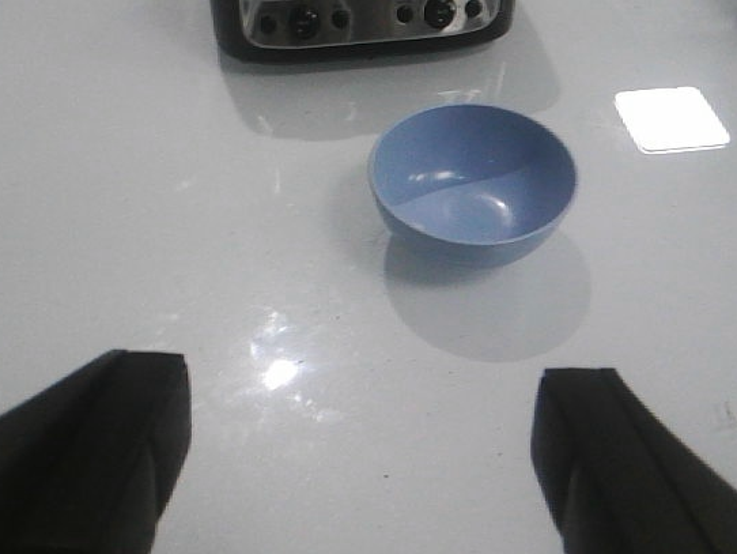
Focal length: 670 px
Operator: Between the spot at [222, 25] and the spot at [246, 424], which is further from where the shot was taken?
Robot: the spot at [222, 25]
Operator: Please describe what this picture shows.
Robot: The picture shows a blue bowl on a glossy, pale surface, with a dark-edged object bearing round knobs at the top, a bright white square at the upper right, and two dark gripper fingers at the lower corners.
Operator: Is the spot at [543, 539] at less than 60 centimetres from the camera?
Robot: yes
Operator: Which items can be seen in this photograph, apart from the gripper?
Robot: A blue bowl, a dark-edged object with round knobs, and a bright white square.
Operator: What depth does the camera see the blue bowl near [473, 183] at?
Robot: 48.5 centimetres
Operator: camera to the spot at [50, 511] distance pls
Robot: 7.6 centimetres
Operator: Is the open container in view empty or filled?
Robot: The container is empty.
